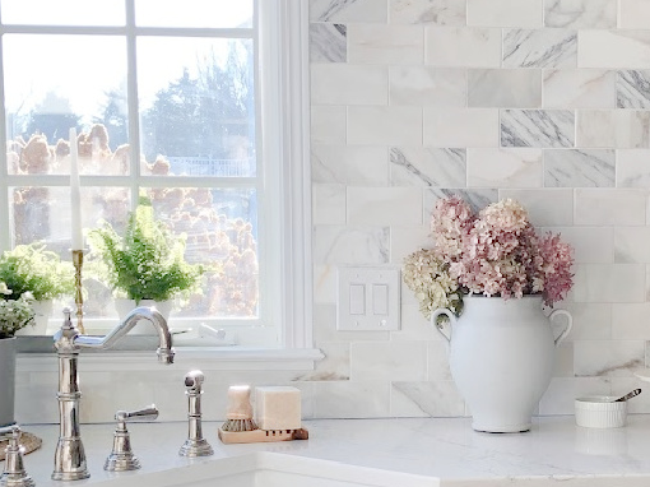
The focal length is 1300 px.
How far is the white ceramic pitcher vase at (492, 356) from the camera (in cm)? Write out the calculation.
Opposite edges: (431, 322), (571, 322)
Real span ~ 26.7 cm
Span in pixels = 571 - 431 = 140 px
Depth = focal length * real span / span in pixels = 1300 * 26.7 / 140 = 247.9 cm
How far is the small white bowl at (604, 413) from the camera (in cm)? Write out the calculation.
Opposite edges: (574, 413), (626, 413)
Real span ~ 10.4 cm
Span in pixels = 626 - 574 = 52 px
Depth = focal length * real span / span in pixels = 1300 * 10.4 / 52 = 260.0 cm
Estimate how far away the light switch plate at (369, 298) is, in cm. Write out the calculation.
Opposite edges: (369, 265), (369, 330)
Real span ~ 13.6 cm
Span in pixels = 330 - 265 = 65 px
Depth = focal length * real span / span in pixels = 1300 * 13.6 / 65 = 272.0 cm
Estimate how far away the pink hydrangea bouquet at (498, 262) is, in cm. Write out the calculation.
Opposite edges: (403, 261), (573, 261)
Real span ~ 32.7 cm
Span in pixels = 573 - 403 = 170 px
Depth = focal length * real span / span in pixels = 1300 * 32.7 / 170 = 250.1 cm
